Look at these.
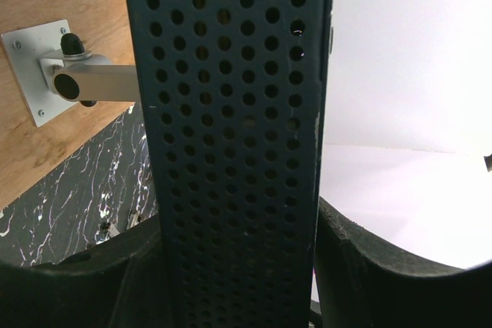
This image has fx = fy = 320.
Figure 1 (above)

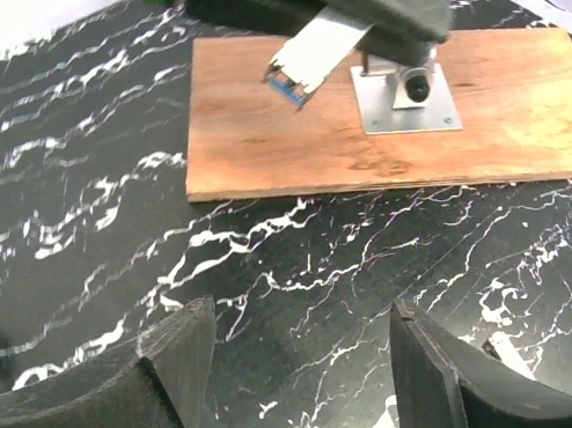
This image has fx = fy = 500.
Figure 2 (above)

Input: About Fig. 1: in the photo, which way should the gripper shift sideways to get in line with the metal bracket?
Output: Left
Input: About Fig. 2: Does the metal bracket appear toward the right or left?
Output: Right
